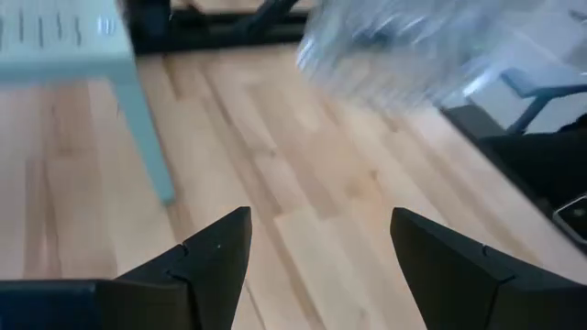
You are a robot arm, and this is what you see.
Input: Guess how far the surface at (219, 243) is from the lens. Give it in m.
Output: 0.074 m
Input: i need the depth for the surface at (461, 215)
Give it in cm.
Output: 36.7 cm
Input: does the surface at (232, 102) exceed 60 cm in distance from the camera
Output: no
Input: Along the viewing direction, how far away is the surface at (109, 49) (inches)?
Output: 6.1 in
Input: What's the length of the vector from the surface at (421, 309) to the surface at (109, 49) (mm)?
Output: 183 mm
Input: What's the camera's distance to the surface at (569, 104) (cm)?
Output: 78.2 cm
